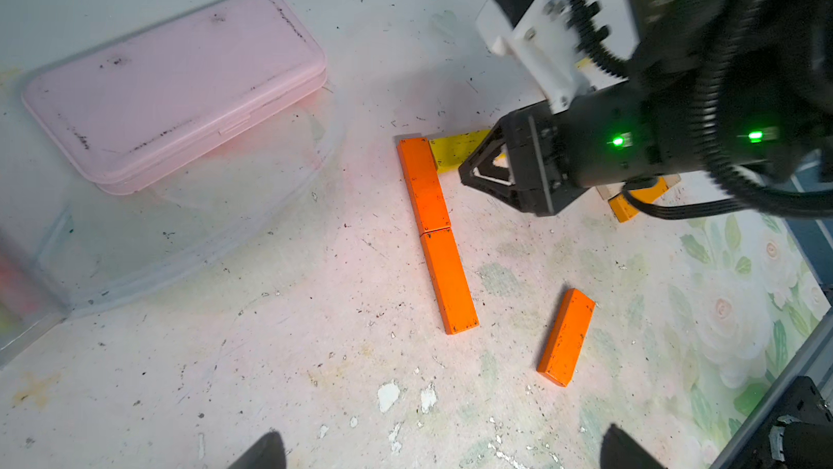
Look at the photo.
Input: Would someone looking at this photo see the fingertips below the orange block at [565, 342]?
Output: Yes.
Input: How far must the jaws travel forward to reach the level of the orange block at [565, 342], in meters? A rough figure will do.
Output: About 0.20m, forward only.
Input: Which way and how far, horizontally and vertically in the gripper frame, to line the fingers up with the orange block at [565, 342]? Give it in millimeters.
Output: The gripper should go 121mm to the right and 151mm down.
